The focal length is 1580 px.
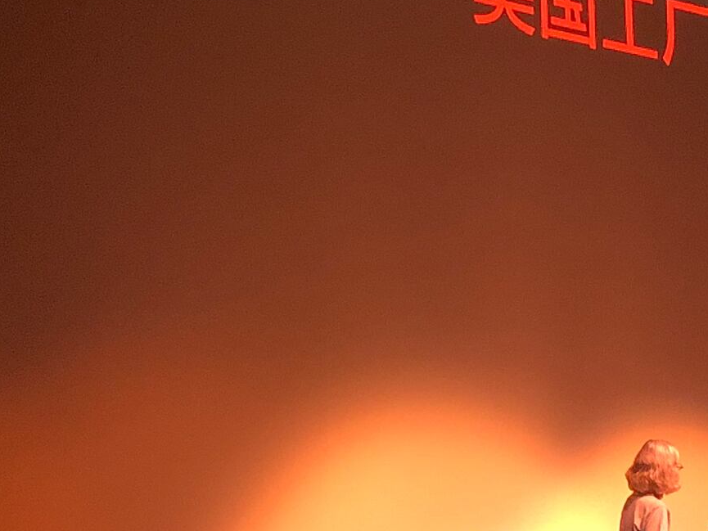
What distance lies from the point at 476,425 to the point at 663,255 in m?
1.11

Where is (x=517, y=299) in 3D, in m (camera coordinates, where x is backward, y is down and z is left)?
(-5.85, 0.13, -0.61)

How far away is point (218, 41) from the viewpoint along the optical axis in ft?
17.7

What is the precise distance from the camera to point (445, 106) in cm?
581

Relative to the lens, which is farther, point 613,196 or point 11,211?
point 613,196

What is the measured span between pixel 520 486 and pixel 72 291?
71.3 inches

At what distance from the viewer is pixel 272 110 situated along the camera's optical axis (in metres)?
5.45

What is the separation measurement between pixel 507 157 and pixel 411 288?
2.18ft

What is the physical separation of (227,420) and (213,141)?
0.93 meters

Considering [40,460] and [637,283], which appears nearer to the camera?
[40,460]

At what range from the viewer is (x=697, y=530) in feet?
20.1

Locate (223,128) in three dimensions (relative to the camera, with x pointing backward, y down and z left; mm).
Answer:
(-5360, -463, 437)

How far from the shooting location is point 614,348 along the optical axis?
6034 millimetres

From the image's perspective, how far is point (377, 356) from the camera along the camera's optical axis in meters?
5.57

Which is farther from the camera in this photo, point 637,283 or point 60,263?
point 637,283

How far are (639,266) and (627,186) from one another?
32 cm

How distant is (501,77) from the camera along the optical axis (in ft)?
19.5

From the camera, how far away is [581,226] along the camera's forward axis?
6.03m

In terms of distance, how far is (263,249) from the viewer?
539 cm

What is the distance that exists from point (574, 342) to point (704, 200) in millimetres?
895

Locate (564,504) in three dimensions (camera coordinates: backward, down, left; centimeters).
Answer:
(-587, 89, -78)
